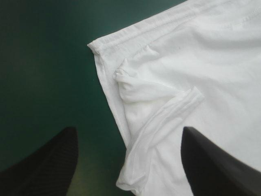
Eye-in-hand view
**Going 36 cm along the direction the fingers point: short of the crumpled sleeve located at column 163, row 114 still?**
no

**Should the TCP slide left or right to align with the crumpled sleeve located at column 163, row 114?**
right

